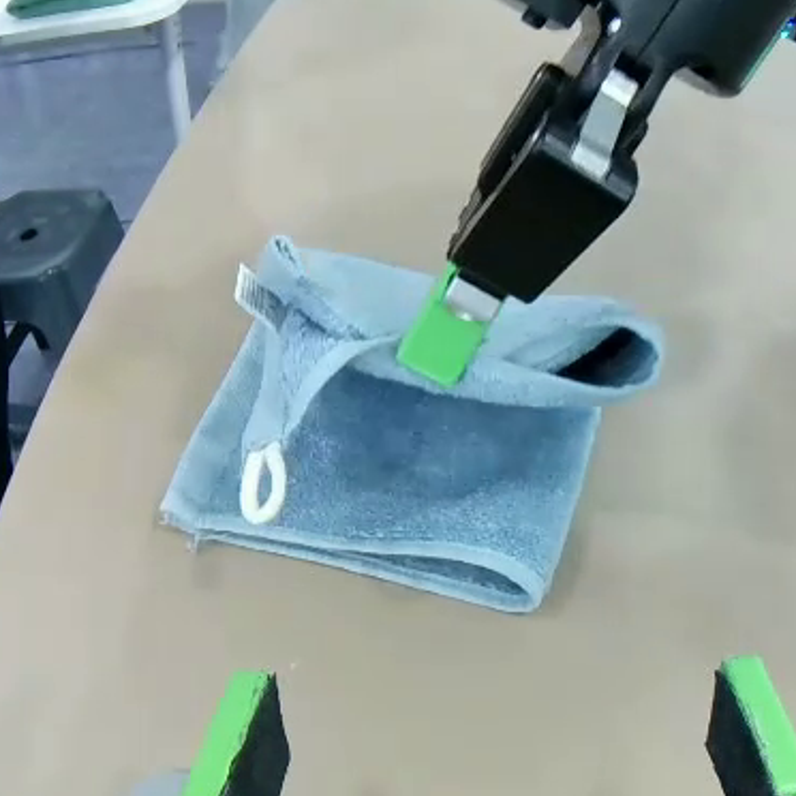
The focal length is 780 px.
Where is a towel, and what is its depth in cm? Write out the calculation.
Location: (392, 461)
Opposite edges: (225, 379), (588, 463)
Apparent size = sqrt((588 - 225)**2 + (463 - 379)**2) = 373 px
Actual size ~ 18.1 cm
Depth = focal length * actual size / apparent size = 780 * 18.1 / 373 = 37.8 cm
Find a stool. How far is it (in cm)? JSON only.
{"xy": [54, 245], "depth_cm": 111.4}
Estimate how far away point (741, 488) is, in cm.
36.1
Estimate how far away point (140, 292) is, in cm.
40.4
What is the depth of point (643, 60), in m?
0.175
